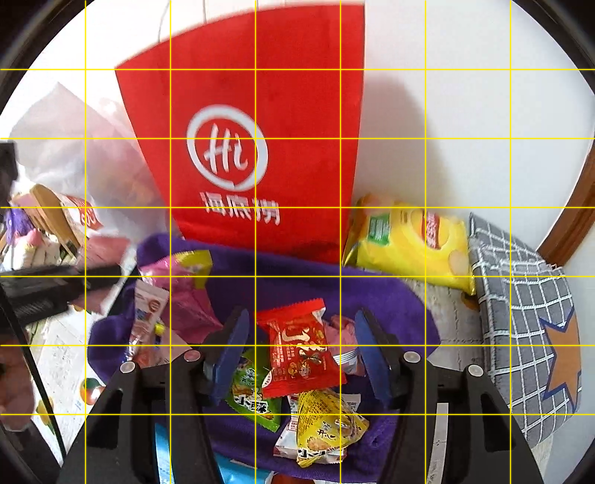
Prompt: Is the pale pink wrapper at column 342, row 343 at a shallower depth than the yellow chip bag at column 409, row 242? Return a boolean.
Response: true

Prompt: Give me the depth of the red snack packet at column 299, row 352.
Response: 14.1 centimetres

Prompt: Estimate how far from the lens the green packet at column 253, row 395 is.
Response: 16.1 centimetres

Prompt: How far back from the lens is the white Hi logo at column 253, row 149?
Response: 16.9 centimetres

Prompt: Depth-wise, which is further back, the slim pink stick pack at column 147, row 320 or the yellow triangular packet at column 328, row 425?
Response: the slim pink stick pack

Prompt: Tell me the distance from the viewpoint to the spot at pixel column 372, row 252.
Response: 24.9 centimetres

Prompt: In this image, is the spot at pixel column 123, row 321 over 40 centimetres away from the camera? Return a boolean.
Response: false

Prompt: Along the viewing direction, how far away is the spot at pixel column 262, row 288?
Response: 25.9 centimetres

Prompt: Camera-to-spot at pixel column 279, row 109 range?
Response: 13.7 centimetres

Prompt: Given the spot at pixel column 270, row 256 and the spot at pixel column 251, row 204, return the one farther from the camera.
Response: the spot at pixel column 270, row 256

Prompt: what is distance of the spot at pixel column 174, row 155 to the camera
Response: 18.8 centimetres

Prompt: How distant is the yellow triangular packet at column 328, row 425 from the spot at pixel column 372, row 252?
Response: 18.5 centimetres

